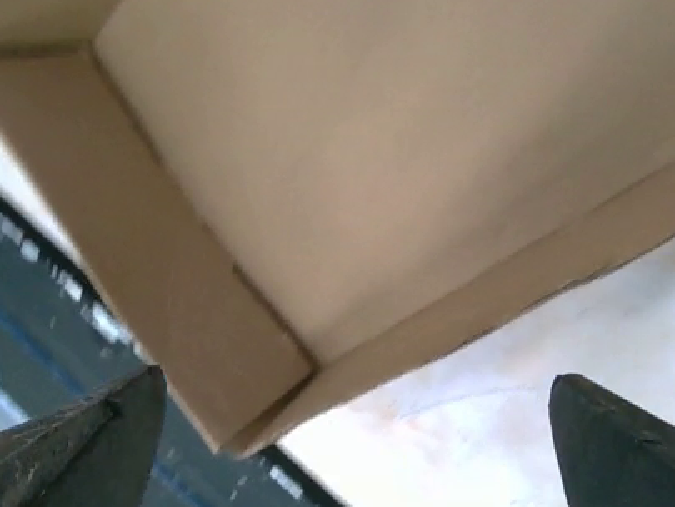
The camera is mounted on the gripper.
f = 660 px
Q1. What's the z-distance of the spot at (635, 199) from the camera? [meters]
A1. 0.195 metres.

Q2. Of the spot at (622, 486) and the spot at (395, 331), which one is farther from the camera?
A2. The spot at (395, 331).

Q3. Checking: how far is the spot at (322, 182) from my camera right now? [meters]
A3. 0.262 metres.

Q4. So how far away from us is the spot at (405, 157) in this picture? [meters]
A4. 0.243 metres.

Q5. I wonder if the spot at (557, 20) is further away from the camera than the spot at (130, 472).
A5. Yes.

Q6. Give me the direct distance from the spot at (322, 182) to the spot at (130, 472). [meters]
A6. 0.156 metres.

